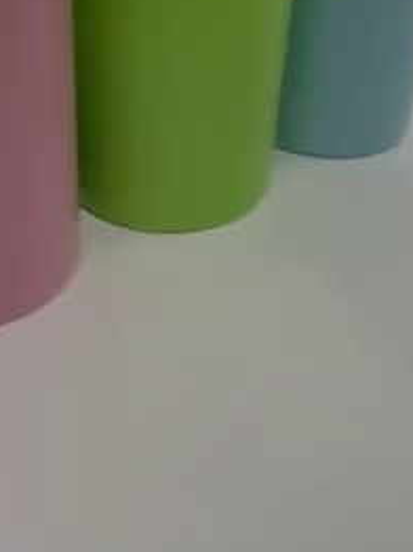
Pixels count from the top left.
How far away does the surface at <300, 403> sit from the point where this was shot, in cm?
It's about 44.1 centimeters away.

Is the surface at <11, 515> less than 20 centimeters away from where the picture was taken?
No

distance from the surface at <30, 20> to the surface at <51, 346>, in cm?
Close to 18.1 centimeters.

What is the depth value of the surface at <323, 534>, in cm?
Estimated at 37.6 centimeters.

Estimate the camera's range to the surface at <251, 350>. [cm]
The surface at <251, 350> sits about 47.4 centimeters away.

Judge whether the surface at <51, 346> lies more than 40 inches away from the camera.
No

